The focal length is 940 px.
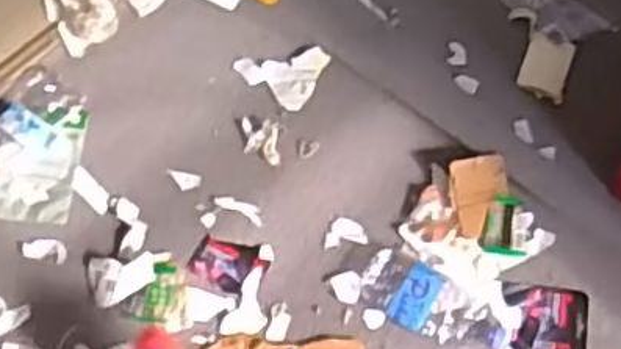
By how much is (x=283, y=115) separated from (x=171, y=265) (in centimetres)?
27.1

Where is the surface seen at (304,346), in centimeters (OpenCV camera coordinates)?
(-0.8, 22.6, 123.1)

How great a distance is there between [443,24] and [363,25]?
0.119m

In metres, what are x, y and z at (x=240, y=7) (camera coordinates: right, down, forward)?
(-0.104, -0.249, 1.431)

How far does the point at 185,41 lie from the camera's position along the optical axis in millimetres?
1411

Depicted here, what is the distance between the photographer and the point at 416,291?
125.4 cm

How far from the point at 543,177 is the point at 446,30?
267 millimetres

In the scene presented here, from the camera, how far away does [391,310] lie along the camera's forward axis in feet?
4.100

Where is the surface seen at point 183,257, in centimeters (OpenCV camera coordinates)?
(-17.2, 11.3, 128.8)

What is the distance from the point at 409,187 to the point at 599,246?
0.918 ft

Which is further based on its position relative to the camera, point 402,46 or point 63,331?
point 402,46

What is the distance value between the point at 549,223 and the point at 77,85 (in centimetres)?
70.0

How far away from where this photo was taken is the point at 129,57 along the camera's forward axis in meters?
1.400

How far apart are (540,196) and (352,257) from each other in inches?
11.15

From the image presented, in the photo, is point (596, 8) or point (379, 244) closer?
point (379, 244)

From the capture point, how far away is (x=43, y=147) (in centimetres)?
134.3

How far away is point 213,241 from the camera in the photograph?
130.4 cm

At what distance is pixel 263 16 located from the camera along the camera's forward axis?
4.681 ft

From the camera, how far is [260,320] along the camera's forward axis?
1.255 meters

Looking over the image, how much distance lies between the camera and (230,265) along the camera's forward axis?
1287mm
